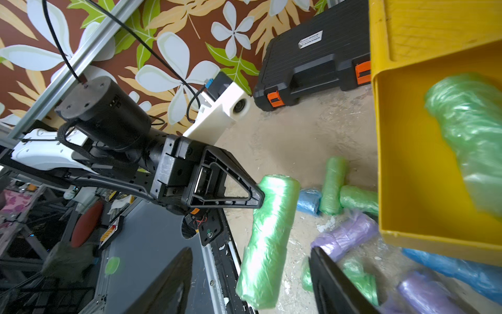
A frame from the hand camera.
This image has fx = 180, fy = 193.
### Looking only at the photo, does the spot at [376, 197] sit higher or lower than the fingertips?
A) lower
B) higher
B

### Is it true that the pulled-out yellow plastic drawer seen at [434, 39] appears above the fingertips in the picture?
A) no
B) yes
B

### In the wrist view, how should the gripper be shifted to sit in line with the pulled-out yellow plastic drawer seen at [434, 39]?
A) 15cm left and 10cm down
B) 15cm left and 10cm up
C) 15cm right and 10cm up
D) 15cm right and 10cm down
C

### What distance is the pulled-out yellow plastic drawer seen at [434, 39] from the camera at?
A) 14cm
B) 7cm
A

